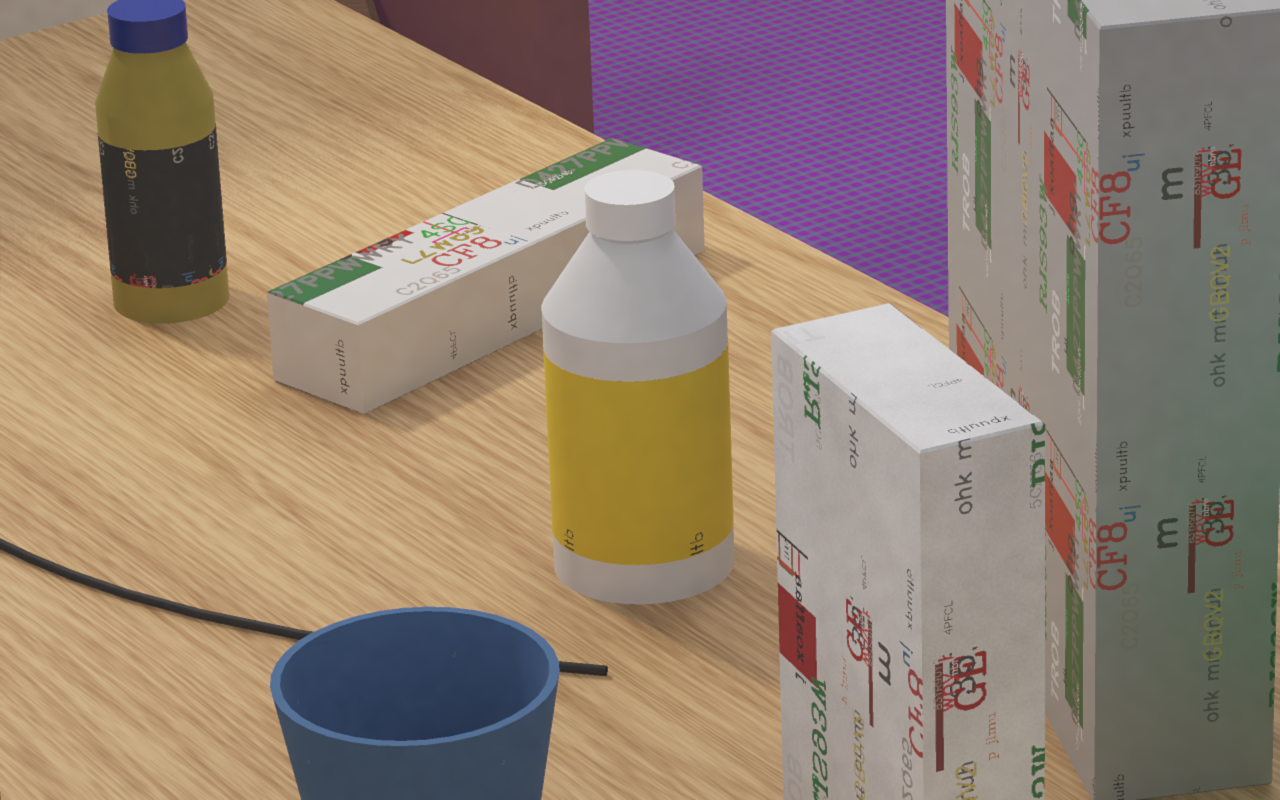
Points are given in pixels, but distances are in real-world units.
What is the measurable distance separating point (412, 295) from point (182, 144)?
118 millimetres

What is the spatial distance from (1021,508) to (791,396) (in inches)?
3.41

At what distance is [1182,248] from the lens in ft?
4.505

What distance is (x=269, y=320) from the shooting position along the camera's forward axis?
1.745 metres

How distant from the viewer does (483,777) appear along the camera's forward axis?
1.359 meters

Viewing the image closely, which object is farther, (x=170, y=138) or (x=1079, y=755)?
(x=170, y=138)

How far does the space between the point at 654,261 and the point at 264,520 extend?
19.5cm

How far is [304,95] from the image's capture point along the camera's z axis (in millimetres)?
2023

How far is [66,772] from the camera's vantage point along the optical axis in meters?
1.492

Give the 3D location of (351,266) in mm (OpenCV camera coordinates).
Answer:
(-109, -50, 1757)

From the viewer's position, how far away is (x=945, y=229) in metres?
3.641

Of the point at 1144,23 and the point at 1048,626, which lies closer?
the point at 1144,23

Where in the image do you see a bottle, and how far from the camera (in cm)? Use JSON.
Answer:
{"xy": [638, 404], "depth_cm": 155.0}

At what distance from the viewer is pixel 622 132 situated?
3848 millimetres

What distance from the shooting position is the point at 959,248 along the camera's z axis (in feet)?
5.094

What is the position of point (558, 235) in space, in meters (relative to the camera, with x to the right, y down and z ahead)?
(-0.031, -0.063, 1.782)

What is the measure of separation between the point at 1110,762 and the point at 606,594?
21.6cm
